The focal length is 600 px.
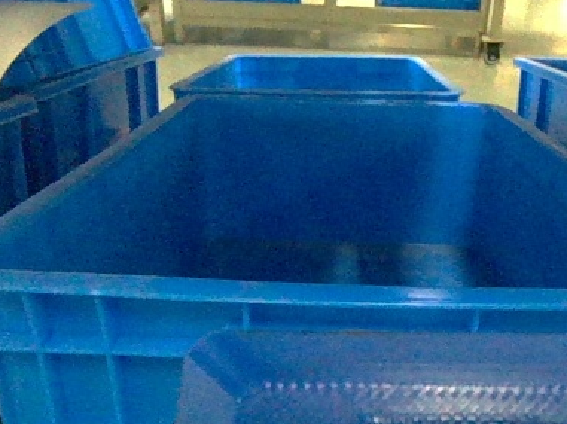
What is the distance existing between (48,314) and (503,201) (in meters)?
0.416

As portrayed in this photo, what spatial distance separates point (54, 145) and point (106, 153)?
0.960 ft

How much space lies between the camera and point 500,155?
54.0 centimetres

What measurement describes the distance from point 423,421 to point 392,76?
998 mm

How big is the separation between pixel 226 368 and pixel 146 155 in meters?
0.391

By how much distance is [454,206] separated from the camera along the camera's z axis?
24.25 inches

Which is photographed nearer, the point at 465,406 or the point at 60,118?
the point at 465,406

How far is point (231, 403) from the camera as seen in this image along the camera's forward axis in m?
0.076

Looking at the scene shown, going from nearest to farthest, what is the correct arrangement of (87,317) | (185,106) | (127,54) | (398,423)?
(398,423), (87,317), (185,106), (127,54)

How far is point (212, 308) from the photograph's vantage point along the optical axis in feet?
0.716

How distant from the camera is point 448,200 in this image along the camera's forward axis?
616mm

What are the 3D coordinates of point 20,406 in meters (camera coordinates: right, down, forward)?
(-0.105, 0.079, 0.250)

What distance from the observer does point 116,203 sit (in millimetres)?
389

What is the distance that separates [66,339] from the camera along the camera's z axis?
230 millimetres

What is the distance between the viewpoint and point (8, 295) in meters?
0.225

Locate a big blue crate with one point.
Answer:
(346,311)

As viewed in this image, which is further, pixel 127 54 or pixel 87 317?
pixel 127 54

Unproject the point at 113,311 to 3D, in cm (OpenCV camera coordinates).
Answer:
(-6.0, 3.6, 22.2)
